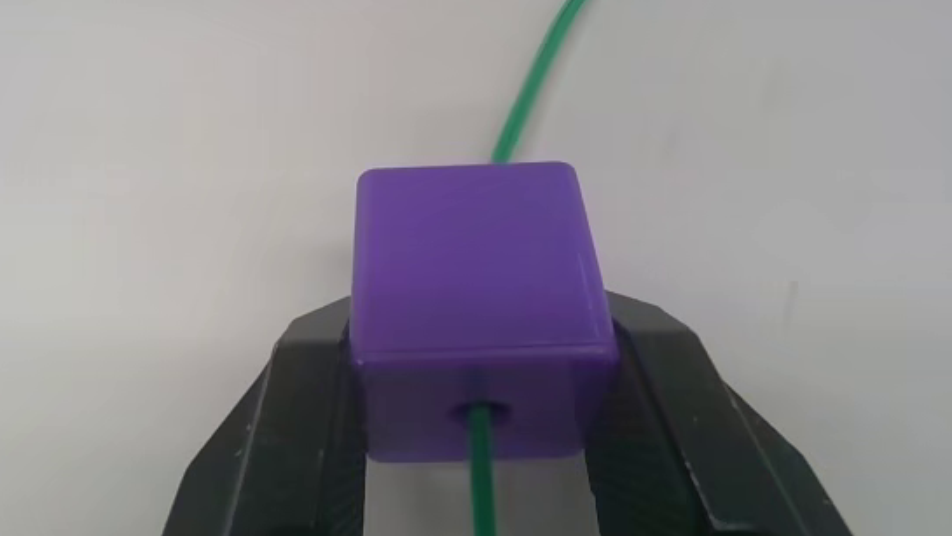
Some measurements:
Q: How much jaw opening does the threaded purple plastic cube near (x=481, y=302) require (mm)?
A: 28
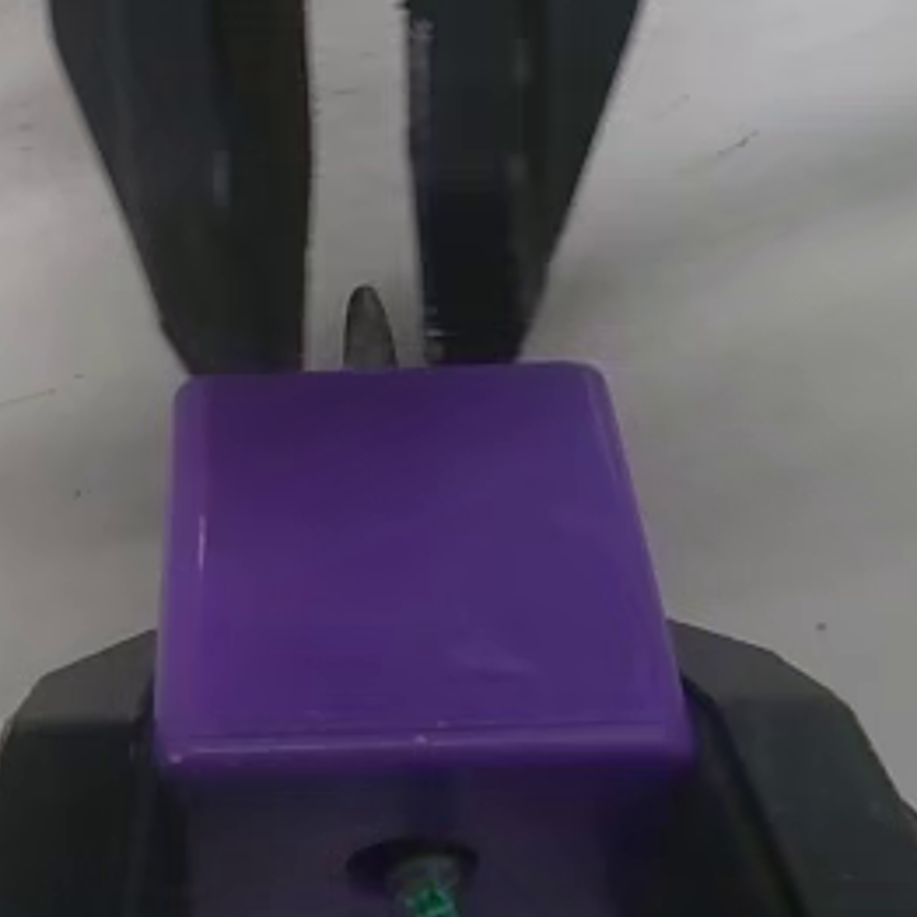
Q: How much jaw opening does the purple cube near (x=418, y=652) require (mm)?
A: 28
